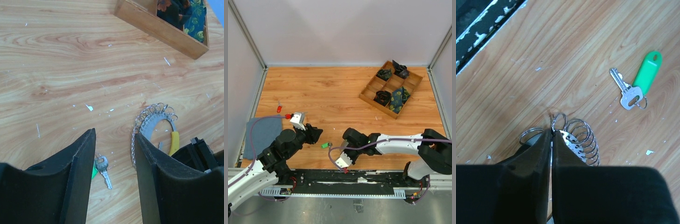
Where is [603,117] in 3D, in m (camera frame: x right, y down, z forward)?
(0.036, 0.005, 0.187)

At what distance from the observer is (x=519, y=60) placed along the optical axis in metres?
0.13

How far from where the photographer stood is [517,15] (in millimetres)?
119

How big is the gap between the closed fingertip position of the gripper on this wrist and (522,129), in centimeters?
2.5

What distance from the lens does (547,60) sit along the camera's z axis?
0.457 feet

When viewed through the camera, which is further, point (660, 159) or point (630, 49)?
point (660, 159)

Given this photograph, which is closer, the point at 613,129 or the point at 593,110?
the point at 593,110

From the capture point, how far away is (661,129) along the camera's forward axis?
0.786 ft

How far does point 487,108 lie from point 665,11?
18.2 cm

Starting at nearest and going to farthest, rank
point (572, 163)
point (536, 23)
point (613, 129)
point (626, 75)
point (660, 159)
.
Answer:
1. point (572, 163)
2. point (536, 23)
3. point (626, 75)
4. point (613, 129)
5. point (660, 159)

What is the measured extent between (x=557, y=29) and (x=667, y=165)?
25.8 cm

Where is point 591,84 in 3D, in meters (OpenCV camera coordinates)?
(0.021, -0.025, 0.165)

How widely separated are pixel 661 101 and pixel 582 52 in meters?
0.13

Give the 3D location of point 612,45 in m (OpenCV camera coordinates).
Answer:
(0.039, -0.058, 0.160)

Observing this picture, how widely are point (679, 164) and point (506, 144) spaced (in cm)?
27.8

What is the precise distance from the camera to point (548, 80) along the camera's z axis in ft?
0.48

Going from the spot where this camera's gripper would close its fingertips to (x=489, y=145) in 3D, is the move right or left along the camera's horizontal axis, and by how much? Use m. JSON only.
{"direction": "left", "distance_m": 0.050}

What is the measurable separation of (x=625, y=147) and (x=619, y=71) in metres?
0.10

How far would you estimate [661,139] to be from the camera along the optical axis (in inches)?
9.77

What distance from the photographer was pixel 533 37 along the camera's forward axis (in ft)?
0.42

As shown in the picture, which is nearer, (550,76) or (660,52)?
(550,76)

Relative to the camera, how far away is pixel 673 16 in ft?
0.59

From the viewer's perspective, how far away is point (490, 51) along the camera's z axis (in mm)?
119

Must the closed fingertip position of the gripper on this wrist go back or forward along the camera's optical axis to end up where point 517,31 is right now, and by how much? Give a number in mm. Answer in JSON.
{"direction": "back", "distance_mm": 26}

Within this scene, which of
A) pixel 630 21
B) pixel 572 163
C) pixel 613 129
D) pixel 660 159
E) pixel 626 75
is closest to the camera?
pixel 572 163

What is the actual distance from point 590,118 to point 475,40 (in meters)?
0.12

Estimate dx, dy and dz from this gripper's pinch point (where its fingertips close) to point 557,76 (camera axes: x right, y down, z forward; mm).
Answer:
(5, -48, -1)
